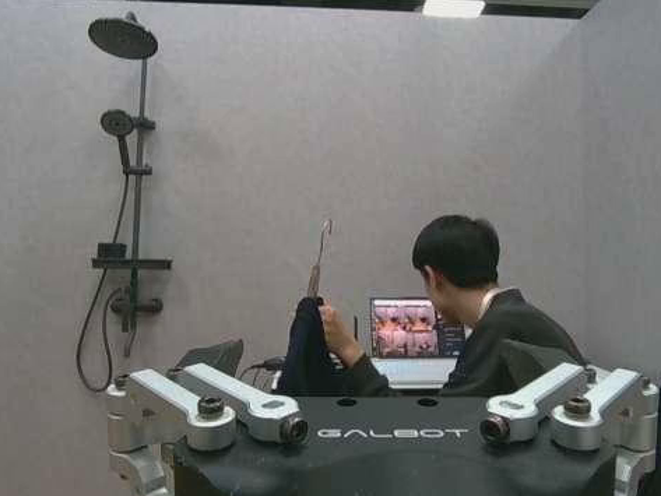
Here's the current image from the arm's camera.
From the viewpoint of this photo, the surface at x=573, y=330 is 7 feet away.
The vector from the surface at x=11, y=336 to the surface at x=482, y=287 has a length of 6 feet.
The surface at x=482, y=287 is at a depth of 4 feet.
From the camera's viewpoint, the closer of the surface at x=141, y=38 and the surface at x=11, y=336 is the surface at x=141, y=38.
Seen from the camera, the surface at x=10, y=438 lies at a depth of 7 feet.
Relative to the camera, the surface at x=49, y=302 sits at a depth of 7 feet.
The surface at x=573, y=330 and the surface at x=10, y=438 are 7 feet apart.
